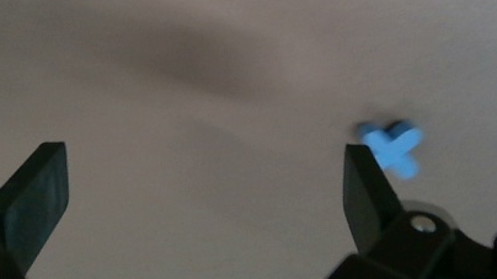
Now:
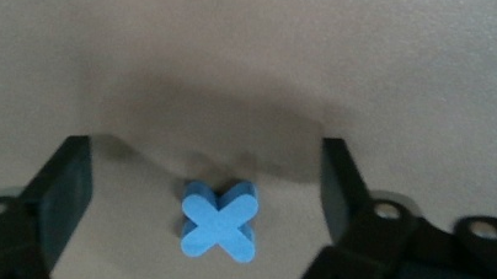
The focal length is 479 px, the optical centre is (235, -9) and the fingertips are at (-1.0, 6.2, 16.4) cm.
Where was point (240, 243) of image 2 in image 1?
[406, 164]
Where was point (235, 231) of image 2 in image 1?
[402, 156]
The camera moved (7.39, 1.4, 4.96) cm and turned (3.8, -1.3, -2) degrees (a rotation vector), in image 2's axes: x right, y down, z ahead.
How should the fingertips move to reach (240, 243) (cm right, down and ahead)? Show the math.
Same point in image 1: (406, 164)
Lens distortion: small
Corrected for the turn = (406, 164) rotated by (-3.8, 1.3, 2) degrees = (416, 209)
Shift in x = 416 − 240 = 176 px
Pixels from centre = 416 − 235 = 181 px
Depth = (focal length × move right − pixels from centre × move ahead) / shift = (479 × 7.39 − 181 × 4.96) / 176 = (3539.81 − 897.76) / 176 = 2642.05 / 176 = 15.0 cm
Right of the camera = (x − centre x) × depth / focal length = (240 − 235) × 15.0 / 479 = 0.2 cm
Down from the camera = (y − centre y) × depth / focal length = (243 − (-9)) × 15.0 / 479 = 7.9 cm
From the fingertips = (right, down, depth) − fingertips = (0.2, 7.9, 15.0) − (-1.0, 6.2, 16.4) = (1.2, 1.7, -1.4) cm
Would the fingertips close on that exact spot? maybe
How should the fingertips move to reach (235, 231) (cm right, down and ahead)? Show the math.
Same point in image 1: (402, 156)
Lens distortion: small
Corrected for the turn = (402, 156) rotated by (-3.8, 1.3, 2) degrees = (412, 200)
Shift in x = 412 − 235 = 177 px
Pixels from centre = 412 − 235 = 177 px
Depth = (focal length × move right − pixels from centre × move ahead) / shift = (479 × 7.39 − 177 × 4.96) / 177 = (3539.81 − 877.92) / 177 = 2661.89 / 177 = 15.0 cm
Right of the camera = (x − centre x) × depth / focal length = (235 − 235) × 15.0 / 479 = 0.0 cm
Down from the camera = (y − centre y) × depth / focal length = (231 − (-9)) × 15.0 / 479 = 7.5 cm
From the fingertips = (right, down, depth) − fingertips = (0.0, 7.5, 15.0) − (-1.0, 6.2, 16.4) = (1.0, 1.3, -1.4) cm
Would the fingertips close on that exact spot? maybe
